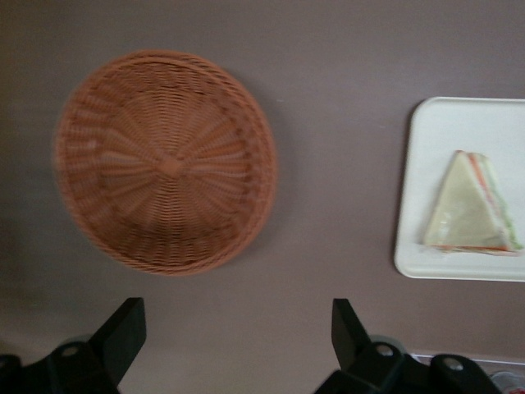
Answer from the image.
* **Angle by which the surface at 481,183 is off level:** 2 degrees
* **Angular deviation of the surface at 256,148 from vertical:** 28 degrees
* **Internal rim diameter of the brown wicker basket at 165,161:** 0.274 m
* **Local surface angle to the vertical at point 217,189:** 90 degrees
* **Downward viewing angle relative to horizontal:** 78 degrees
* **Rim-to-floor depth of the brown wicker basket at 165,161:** 0.045 m
